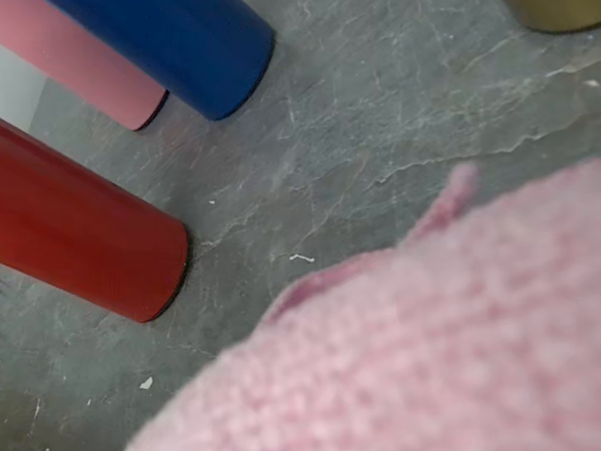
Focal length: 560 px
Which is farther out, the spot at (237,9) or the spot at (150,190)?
The spot at (150,190).

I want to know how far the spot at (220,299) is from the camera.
11 inches.

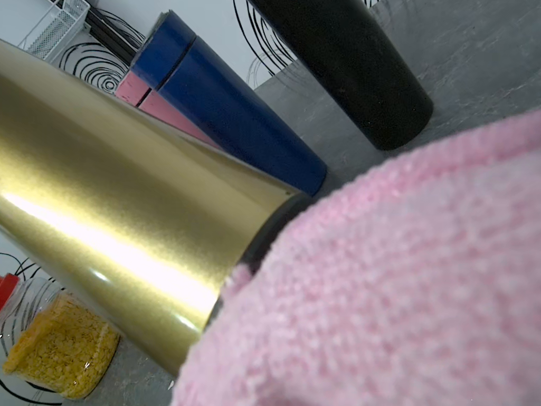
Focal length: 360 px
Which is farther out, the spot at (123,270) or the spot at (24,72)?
The spot at (24,72).

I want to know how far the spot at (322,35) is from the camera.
11 inches.

